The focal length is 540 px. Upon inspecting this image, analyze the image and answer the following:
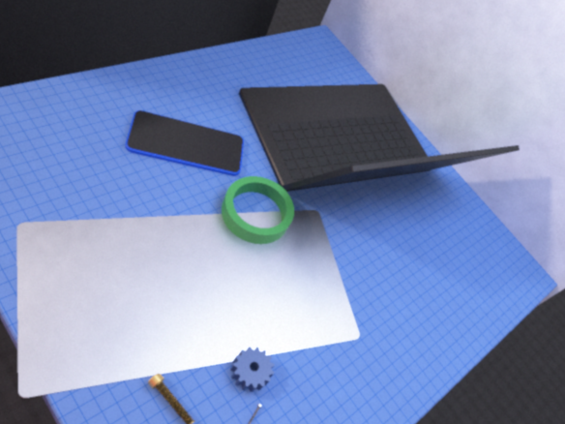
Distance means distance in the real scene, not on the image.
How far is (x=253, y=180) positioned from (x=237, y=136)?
0.096 metres

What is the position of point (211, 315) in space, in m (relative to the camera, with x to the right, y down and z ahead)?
(-0.085, 0.124, 0.658)

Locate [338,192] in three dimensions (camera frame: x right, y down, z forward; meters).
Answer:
(0.087, -0.031, 0.836)

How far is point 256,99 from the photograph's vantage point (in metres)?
0.878

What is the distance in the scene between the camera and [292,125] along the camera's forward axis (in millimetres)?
869

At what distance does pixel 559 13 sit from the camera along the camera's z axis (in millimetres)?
721

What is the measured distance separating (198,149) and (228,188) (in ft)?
0.283

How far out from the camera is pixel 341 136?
0.892m

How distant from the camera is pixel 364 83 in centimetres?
101.3

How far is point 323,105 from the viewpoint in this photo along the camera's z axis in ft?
3.026

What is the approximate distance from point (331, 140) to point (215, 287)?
33.1 centimetres

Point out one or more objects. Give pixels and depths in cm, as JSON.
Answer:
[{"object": "laptop", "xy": [340, 136], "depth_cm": 89.2}, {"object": "gear", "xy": [249, 375], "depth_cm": 61.3}, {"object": "phone", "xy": [185, 143], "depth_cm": 78.5}]

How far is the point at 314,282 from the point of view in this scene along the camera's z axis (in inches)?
28.69

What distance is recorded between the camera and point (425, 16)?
89.3 cm

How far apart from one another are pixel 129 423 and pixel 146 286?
156 millimetres
